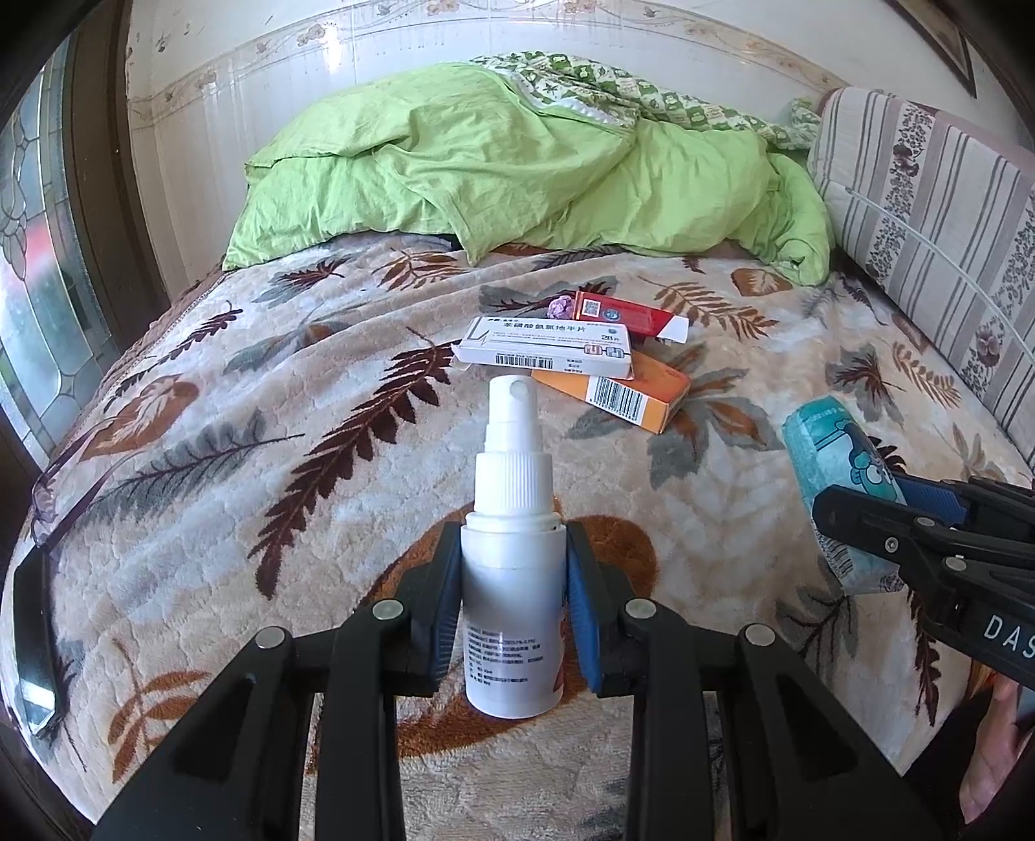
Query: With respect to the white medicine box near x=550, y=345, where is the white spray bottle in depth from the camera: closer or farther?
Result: closer
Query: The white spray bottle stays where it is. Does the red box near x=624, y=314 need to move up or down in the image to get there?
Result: down
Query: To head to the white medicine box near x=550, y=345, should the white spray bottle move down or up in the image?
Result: up
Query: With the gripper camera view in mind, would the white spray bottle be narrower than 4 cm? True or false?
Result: true
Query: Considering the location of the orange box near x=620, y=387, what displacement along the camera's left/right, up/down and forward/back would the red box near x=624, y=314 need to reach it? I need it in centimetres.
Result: 1.3 cm to the left, then 5.8 cm down, then 3.1 cm back
